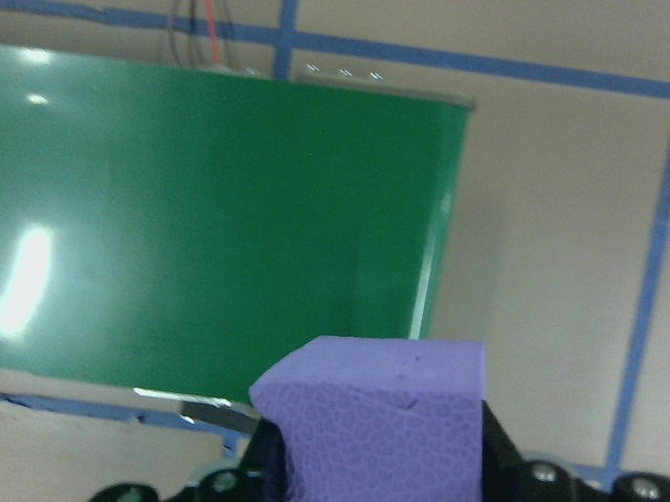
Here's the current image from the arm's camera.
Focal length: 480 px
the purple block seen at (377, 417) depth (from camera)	13.6 centimeters.
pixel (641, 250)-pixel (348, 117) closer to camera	Pixel (348, 117).
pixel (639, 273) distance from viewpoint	28.9 centimeters.
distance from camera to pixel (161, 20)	27.6 centimeters.
